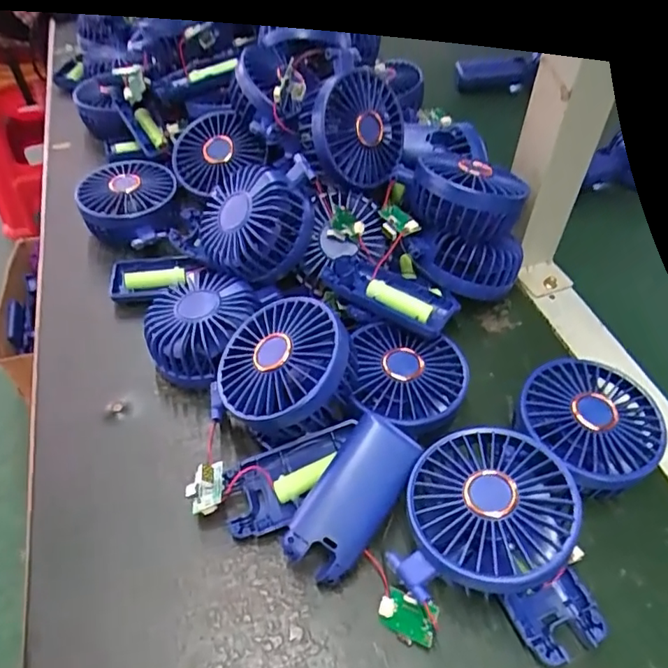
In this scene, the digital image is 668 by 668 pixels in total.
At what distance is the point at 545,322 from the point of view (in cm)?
46.2

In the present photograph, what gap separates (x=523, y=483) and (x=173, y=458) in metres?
0.22

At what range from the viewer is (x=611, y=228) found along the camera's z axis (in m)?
0.65

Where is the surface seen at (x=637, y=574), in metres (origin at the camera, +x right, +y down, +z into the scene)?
(0.180, 0.143, 0.326)

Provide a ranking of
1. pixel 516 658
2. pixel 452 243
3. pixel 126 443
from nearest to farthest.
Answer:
pixel 516 658 → pixel 126 443 → pixel 452 243

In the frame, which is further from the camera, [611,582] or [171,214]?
[171,214]

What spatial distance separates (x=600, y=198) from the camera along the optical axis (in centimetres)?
63.2

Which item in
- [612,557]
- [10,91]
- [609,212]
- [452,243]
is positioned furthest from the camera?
[10,91]

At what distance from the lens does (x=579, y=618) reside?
0.30m

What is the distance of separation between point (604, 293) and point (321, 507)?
21.63 inches

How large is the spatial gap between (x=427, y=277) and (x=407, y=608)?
247mm

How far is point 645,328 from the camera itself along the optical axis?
29.09 inches

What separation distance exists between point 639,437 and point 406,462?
149mm

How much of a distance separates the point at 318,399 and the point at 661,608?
0.752 feet

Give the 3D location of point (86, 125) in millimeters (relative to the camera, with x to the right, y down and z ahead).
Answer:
(-283, -238, 629)

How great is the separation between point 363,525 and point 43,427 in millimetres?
231

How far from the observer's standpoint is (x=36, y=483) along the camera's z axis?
36.3cm

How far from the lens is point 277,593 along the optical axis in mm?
311

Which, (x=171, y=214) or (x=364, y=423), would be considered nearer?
(x=364, y=423)

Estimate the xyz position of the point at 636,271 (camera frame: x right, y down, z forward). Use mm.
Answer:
(378, -78, 687)

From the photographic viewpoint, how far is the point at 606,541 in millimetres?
337

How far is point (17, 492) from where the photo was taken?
1060 millimetres

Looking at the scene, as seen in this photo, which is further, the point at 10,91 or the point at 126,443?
the point at 10,91
